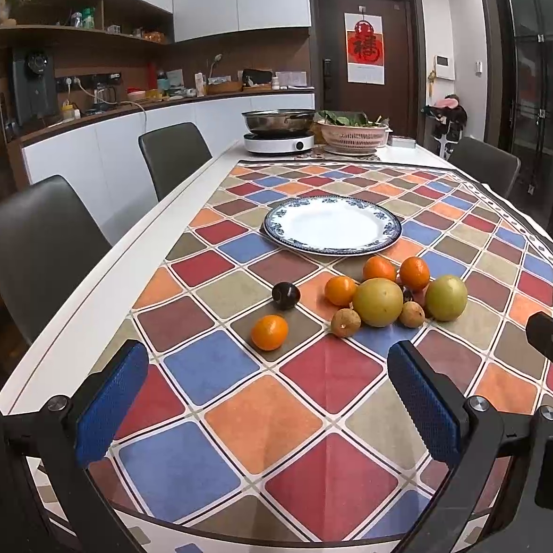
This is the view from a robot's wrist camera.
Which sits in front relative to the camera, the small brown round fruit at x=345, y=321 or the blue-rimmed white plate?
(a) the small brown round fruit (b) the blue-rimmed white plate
(a) the small brown round fruit
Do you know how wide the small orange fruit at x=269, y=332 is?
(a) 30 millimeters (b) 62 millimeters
(a) 30 millimeters
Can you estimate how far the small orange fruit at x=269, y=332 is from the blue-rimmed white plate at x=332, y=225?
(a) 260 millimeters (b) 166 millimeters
(a) 260 millimeters
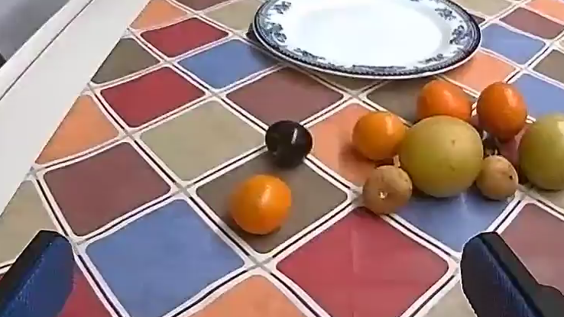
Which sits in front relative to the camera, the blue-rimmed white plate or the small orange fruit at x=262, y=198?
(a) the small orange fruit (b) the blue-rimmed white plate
(a) the small orange fruit
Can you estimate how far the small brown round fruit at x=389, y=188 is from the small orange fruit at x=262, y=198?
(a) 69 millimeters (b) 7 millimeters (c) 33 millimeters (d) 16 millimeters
(a) 69 millimeters
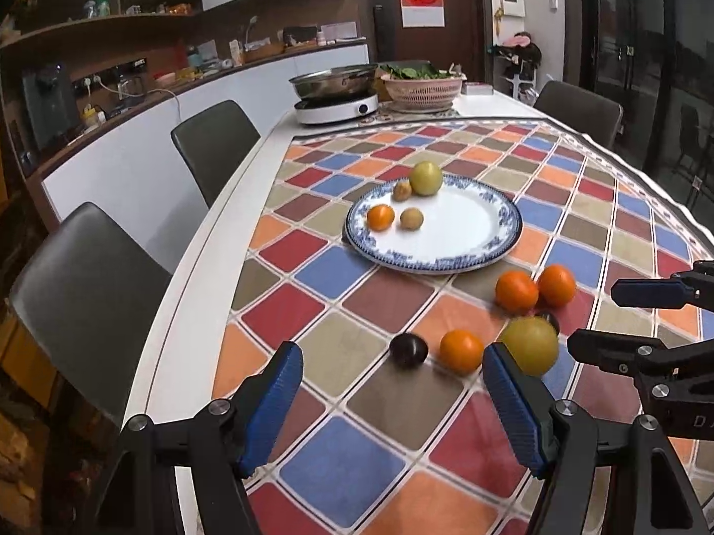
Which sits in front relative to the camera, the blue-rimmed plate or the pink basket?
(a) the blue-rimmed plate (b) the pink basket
(a) the blue-rimmed plate
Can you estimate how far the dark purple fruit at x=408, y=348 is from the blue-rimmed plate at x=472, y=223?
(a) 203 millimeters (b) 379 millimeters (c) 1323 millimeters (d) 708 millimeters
(a) 203 millimeters
